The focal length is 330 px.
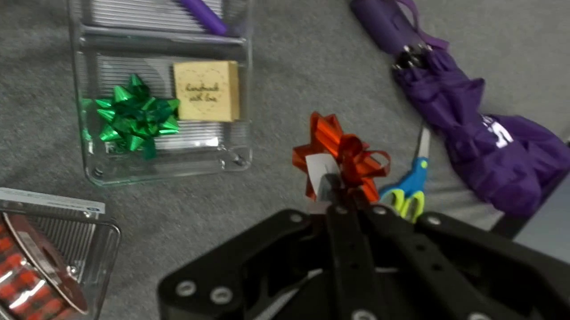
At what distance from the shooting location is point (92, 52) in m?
0.27

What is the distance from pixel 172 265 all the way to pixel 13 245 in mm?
154

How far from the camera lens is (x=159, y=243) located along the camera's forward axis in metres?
0.33

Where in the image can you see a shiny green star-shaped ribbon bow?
(138, 114)

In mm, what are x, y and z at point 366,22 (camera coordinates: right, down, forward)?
(92, -157, 367)

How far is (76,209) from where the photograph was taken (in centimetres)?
25.0

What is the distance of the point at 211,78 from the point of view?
10.85 inches

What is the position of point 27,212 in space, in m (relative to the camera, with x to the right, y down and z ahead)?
(-0.175, 0.034, 0.223)

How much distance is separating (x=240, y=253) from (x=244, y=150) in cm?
25.1

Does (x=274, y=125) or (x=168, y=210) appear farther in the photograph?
(x=274, y=125)

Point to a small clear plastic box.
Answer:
[95, 248]

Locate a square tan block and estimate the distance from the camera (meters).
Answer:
(207, 91), 0.279 meters

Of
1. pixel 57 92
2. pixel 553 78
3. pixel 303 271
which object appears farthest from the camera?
pixel 553 78

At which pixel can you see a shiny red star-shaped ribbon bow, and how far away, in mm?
(356,165), 153 mm

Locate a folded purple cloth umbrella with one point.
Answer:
[467,119]

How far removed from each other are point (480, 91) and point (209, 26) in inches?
13.19

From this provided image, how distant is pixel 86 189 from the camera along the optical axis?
0.955 feet

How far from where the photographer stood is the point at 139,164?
0.30 metres

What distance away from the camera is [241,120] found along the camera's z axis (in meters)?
0.33

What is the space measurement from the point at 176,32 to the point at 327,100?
17.6cm

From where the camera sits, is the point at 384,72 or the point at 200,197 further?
the point at 384,72

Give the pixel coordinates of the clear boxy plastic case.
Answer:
(187, 165)

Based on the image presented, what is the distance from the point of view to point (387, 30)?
0.37 m
